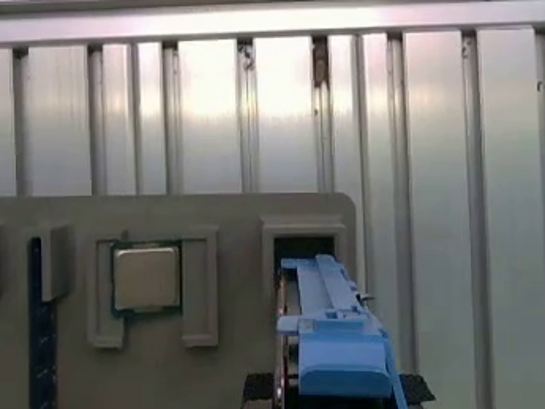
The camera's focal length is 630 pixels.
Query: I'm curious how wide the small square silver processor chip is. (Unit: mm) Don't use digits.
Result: Thirty-three millimetres.
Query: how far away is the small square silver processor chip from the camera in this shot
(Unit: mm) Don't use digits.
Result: Three hundred fourteen millimetres.
